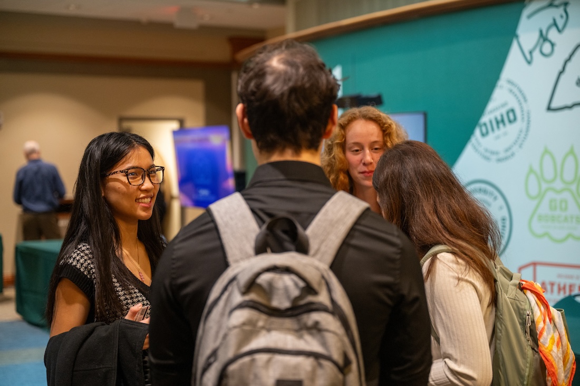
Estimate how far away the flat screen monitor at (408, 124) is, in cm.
487.1
